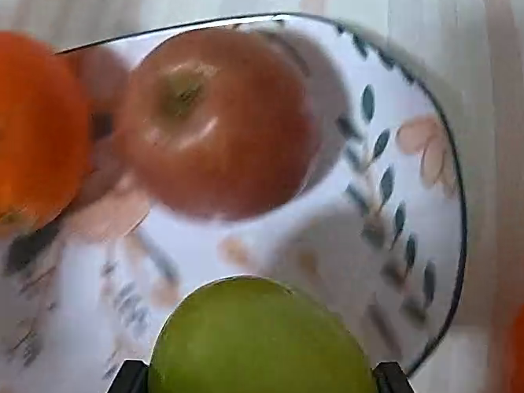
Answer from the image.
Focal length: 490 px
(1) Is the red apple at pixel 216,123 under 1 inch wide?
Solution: No.
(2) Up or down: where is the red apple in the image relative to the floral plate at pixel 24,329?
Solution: Up.
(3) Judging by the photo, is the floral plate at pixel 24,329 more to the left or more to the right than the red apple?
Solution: Left.
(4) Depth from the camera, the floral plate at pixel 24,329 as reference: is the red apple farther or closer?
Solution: Closer.
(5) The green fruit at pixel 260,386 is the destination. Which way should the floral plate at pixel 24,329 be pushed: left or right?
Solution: Right.
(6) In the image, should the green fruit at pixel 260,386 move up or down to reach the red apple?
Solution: Up.
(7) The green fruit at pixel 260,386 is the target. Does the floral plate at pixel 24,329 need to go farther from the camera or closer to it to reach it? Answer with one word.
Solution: Closer.
